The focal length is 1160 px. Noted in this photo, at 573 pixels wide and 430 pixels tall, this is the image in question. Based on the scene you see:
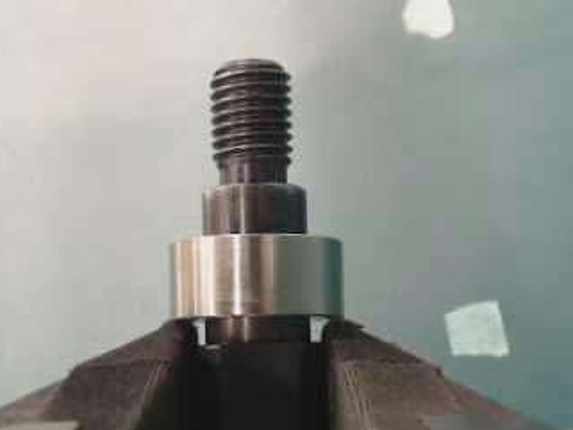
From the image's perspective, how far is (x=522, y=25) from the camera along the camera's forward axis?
0.28m

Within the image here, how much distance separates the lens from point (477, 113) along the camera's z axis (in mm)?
267

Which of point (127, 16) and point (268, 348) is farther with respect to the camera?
point (127, 16)

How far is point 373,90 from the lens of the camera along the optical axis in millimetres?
276

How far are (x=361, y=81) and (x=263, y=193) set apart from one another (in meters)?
0.12

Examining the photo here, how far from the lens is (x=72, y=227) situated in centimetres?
27.6

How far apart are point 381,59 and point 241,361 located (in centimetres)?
14.4

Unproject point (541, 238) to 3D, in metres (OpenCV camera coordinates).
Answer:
(0.054, 0.005, 0.247)

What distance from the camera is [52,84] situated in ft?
0.98

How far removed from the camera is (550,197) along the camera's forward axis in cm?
25.2

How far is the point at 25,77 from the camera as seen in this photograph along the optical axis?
0.995ft

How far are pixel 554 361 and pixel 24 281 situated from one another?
12.2 cm

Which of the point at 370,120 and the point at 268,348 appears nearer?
the point at 268,348

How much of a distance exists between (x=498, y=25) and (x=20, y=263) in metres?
0.12

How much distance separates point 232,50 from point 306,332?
14.8cm

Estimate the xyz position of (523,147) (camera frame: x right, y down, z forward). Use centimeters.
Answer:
(5.3, -1.5, 26.0)

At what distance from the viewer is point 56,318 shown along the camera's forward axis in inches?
10.33

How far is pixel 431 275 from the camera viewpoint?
24.8 centimetres

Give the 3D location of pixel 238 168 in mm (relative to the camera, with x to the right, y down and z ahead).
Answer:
(-7, -6, 160)

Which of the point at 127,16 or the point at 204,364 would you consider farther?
the point at 127,16

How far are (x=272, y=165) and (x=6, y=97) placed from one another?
159 millimetres
